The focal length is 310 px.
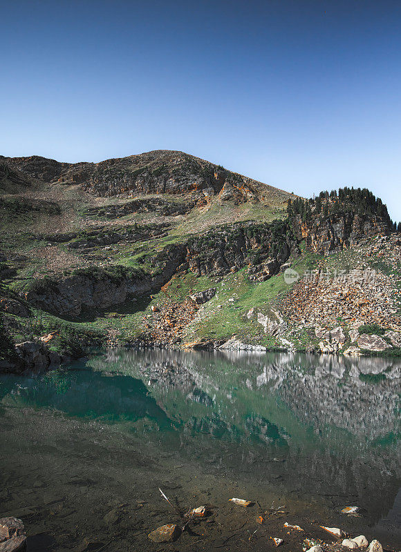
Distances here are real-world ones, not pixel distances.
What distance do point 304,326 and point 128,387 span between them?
29.7m

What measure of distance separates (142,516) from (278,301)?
4463 cm

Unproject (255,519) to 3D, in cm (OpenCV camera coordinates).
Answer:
(112, 498, 631)

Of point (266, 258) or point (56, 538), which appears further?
point (266, 258)

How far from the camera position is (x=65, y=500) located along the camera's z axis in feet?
22.8

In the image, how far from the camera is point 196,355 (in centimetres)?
3778

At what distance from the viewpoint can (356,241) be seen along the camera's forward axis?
54.3 m

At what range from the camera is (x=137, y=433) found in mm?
11891

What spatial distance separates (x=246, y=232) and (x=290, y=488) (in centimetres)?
6272

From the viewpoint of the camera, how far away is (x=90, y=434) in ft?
38.3

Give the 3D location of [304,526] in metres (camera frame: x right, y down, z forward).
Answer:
(2.06, 4.95, 6.12)

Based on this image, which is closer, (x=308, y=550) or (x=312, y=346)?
(x=308, y=550)

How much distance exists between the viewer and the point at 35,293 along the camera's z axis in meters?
50.5

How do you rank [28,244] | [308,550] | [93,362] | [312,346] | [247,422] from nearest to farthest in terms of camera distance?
[308,550]
[247,422]
[93,362]
[312,346]
[28,244]

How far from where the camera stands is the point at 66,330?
128 feet

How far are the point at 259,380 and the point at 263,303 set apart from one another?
27805 millimetres

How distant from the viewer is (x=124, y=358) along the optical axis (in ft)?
113

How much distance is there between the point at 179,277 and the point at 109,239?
81.1 feet

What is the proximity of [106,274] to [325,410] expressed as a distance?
52179 millimetres

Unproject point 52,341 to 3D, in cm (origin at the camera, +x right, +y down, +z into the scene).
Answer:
(-1587, 702, 3331)

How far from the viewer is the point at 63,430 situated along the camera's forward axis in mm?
11945

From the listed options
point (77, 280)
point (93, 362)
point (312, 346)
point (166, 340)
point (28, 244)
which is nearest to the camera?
point (93, 362)

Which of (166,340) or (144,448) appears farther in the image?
(166,340)
